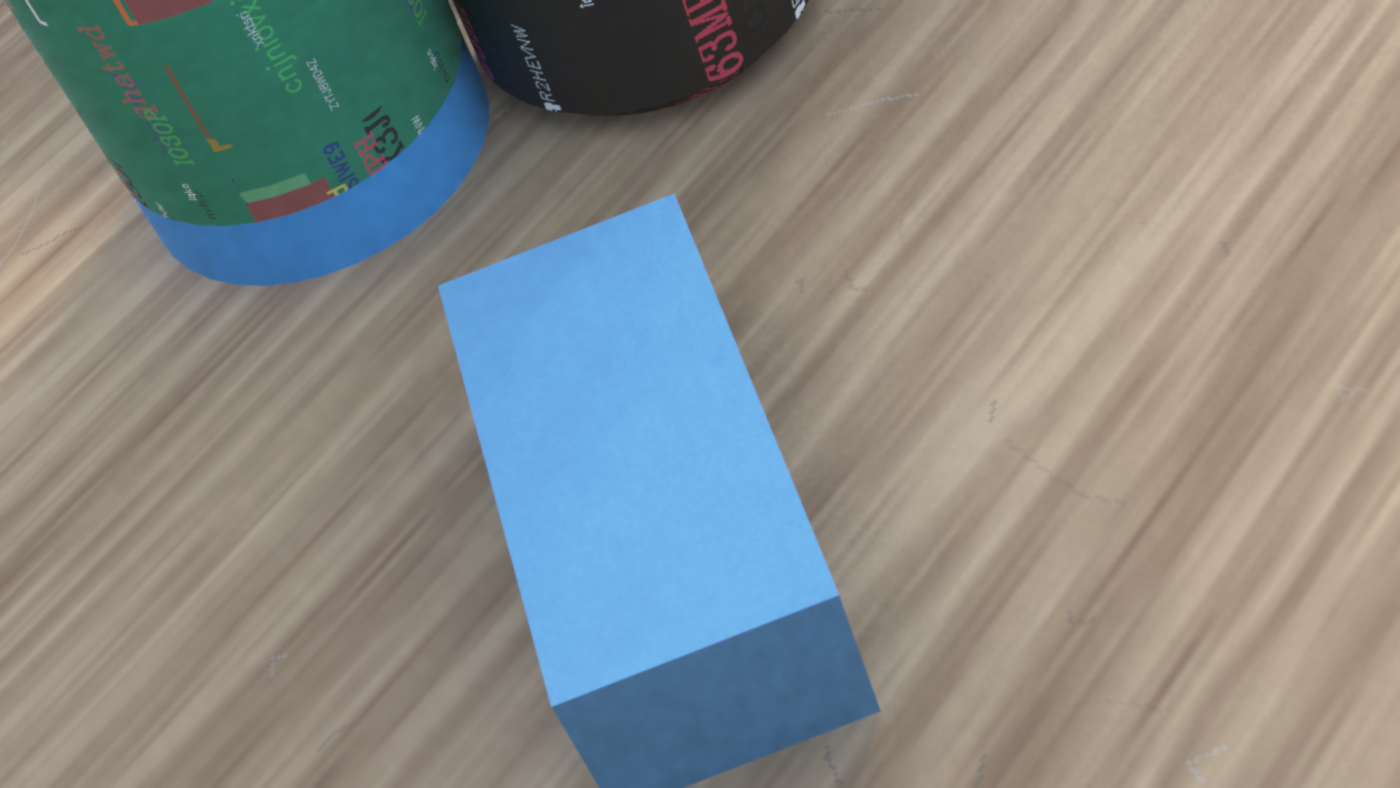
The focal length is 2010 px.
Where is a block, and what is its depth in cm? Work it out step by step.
Position in the image: (649, 508)
Edge pixels: (511, 556), (779, 451)
Size in the image = √((779 - 511)² + (556 - 451)²) = 288 px
Actual size ≈ 3.7 cm
Distance from the camera = focal length · actual size / size in the image = 2010 · 3.7 / 288 = 25.8 cm
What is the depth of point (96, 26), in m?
0.302
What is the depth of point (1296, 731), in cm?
24.4
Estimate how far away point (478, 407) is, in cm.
27.5
